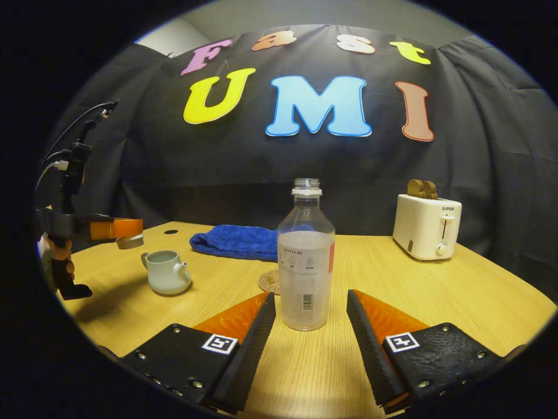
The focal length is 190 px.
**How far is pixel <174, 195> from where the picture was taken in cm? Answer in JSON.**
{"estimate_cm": 78.5}

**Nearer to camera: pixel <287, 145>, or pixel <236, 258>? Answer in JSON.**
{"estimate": "pixel <236, 258>"}

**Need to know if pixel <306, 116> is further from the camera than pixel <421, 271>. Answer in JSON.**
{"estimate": true}

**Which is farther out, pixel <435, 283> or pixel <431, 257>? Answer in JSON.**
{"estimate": "pixel <431, 257>"}

